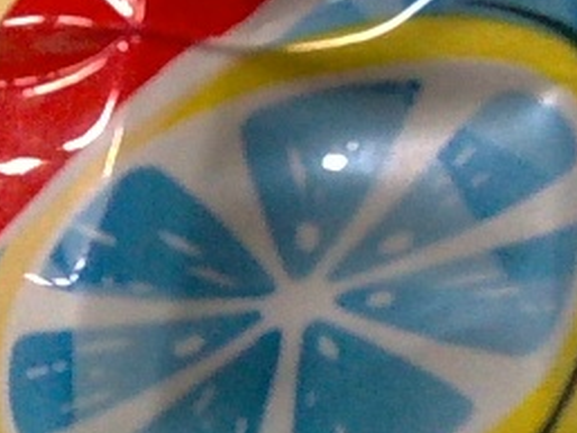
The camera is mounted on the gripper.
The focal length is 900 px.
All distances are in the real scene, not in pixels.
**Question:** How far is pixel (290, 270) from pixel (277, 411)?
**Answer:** 0.4 inches.

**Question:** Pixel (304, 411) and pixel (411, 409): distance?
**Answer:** 0.3 inches.

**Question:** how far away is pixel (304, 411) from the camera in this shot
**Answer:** 2.5 inches.

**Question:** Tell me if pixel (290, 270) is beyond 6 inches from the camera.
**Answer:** No.

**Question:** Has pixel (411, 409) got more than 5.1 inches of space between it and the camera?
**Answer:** No.

